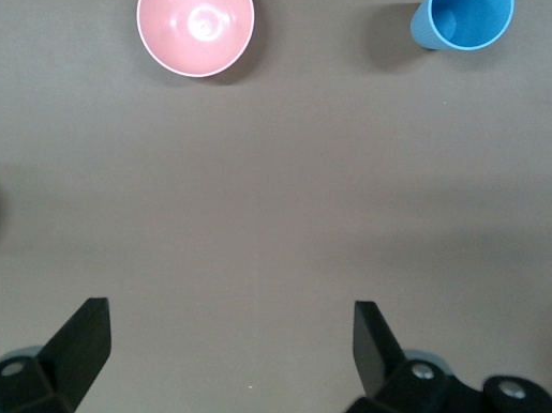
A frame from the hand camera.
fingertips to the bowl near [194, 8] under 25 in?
yes
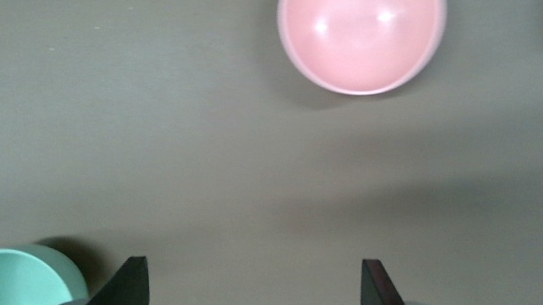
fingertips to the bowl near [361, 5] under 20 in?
yes
